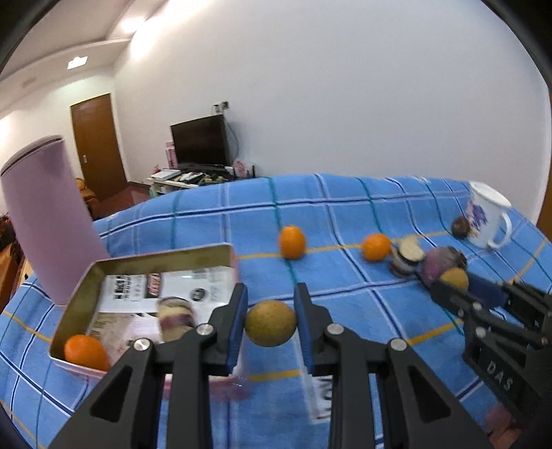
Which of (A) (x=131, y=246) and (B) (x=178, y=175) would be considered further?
(B) (x=178, y=175)

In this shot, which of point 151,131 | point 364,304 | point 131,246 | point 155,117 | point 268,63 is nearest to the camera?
point 364,304

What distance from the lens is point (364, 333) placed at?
6.46 inches

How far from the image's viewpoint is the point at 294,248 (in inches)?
10.13

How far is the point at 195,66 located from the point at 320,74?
1.268 m

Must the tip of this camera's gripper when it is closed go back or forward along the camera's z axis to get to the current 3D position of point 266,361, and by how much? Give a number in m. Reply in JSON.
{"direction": "forward", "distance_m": 0.026}

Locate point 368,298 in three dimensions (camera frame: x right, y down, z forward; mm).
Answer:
(104, 65, 198)

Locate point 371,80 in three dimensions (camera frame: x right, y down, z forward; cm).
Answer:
(58.8, -90.7, 87.3)

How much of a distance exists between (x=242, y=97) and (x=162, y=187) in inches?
49.46

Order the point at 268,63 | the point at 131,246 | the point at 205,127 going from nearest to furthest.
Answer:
the point at 131,246, the point at 268,63, the point at 205,127

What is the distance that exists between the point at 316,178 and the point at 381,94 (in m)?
1.074

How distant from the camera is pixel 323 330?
0.080 metres

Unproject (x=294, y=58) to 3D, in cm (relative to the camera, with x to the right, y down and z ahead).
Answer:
(16.1, -118.3, 103.0)

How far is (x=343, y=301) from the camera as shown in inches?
7.93

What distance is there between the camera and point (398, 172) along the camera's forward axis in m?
1.073

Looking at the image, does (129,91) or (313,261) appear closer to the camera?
(313,261)

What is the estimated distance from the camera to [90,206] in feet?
7.228

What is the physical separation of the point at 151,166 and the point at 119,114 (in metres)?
1.597

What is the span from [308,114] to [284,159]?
396mm

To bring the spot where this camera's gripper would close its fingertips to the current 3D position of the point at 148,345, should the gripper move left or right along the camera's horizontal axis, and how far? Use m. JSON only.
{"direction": "left", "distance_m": 0.047}

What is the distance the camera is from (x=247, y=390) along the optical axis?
0.123 m

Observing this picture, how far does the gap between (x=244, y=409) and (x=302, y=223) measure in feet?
0.813

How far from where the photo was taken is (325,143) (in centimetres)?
125.9

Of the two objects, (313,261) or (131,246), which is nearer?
(313,261)

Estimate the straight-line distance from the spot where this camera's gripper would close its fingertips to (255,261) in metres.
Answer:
0.139

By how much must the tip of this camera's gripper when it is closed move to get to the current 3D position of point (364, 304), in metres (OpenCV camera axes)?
(0.096, 0.035, 0.062)

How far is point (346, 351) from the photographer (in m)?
0.065
